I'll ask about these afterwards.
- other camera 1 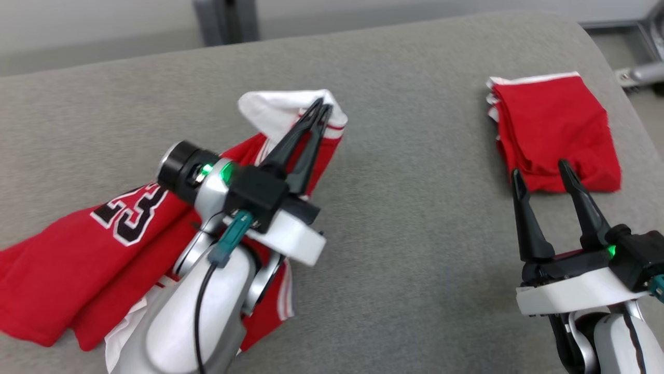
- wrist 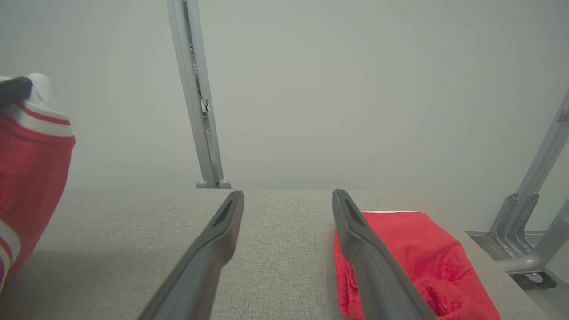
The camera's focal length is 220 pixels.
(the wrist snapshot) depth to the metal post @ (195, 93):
622 millimeters
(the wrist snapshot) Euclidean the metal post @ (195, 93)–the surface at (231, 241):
642 millimeters
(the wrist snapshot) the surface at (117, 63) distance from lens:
591 millimeters
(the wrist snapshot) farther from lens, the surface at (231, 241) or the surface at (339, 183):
the surface at (339, 183)
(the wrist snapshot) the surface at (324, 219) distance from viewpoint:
346 millimeters
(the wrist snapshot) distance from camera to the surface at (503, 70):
539 millimeters
